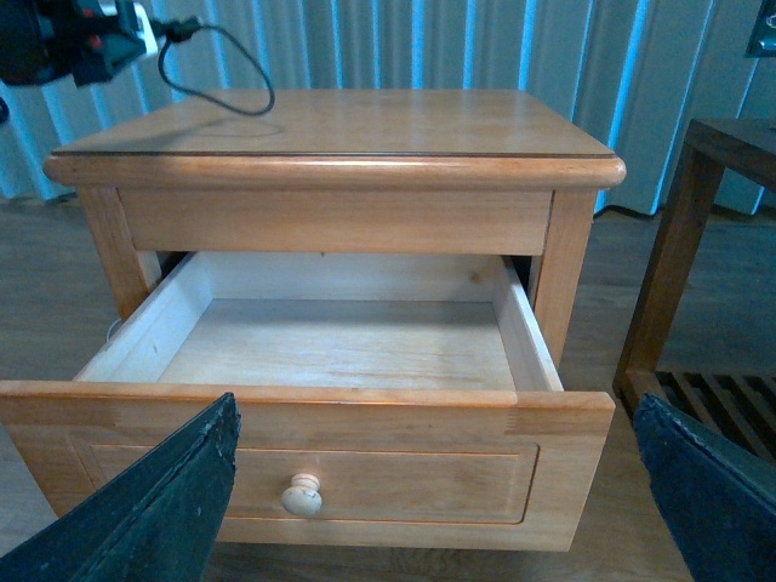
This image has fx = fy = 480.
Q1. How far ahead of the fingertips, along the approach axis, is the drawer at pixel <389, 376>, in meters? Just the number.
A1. 0.285

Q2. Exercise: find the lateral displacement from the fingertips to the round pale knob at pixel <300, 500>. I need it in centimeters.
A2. left 6.3

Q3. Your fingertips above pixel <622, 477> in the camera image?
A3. yes

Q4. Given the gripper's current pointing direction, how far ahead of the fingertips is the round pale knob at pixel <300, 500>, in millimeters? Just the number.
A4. 118

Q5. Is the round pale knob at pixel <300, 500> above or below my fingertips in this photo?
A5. below

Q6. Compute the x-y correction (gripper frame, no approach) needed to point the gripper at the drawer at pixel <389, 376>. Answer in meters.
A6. left 0.008, then down 0.227

